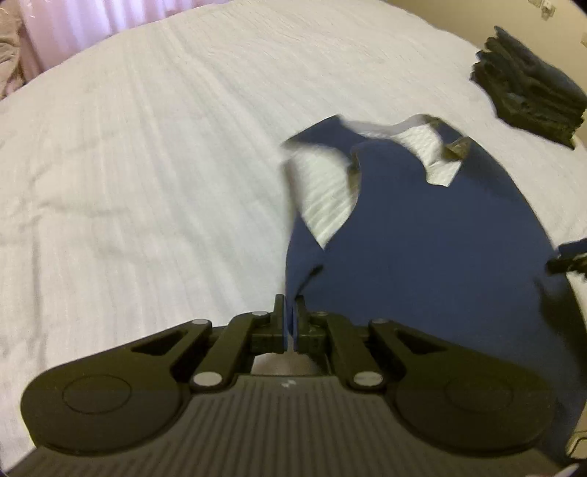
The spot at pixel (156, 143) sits 0.312 m from the camera.
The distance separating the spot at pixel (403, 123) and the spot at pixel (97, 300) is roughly 0.453 m.
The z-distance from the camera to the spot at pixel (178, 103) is 0.361 m.
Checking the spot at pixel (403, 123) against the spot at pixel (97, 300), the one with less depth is the spot at pixel (97, 300).
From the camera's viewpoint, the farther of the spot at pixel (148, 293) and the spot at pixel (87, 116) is the spot at pixel (87, 116).
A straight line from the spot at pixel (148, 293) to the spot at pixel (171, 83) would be 0.373 m long.
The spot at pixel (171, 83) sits 0.392 m from the camera.
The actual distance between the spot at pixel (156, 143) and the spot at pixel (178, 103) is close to 0.097 m.
